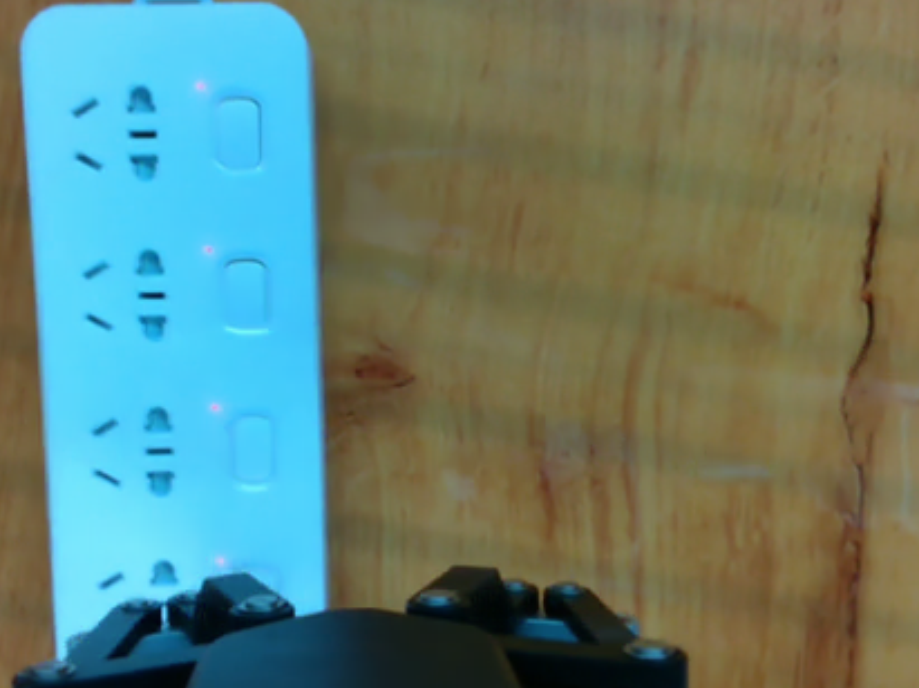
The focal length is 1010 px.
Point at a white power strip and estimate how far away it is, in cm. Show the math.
Position in the image: (166, 86)
Edges: (39, 321), (316, 304)
Size in the image = √((316 - 39)² + (321 - 304)²) = 278 px
True size ≈ 7.4 cm
Distance = focal length · true size / size in the image = 1010 · 7.4 / 278 = 26.9 cm
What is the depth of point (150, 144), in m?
0.265
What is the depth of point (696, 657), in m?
0.311
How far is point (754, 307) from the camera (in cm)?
29.9
